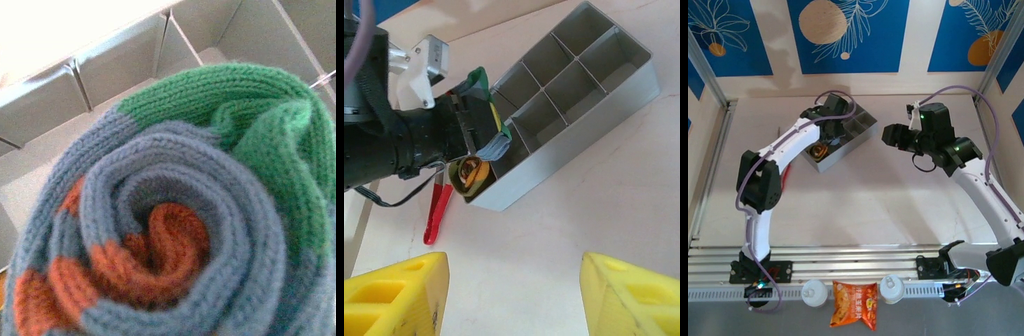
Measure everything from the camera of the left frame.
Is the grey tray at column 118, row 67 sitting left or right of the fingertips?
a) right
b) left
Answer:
b
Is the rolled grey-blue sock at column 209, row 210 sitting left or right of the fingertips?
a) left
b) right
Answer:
b
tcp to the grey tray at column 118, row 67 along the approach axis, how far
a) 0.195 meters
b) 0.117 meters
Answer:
b
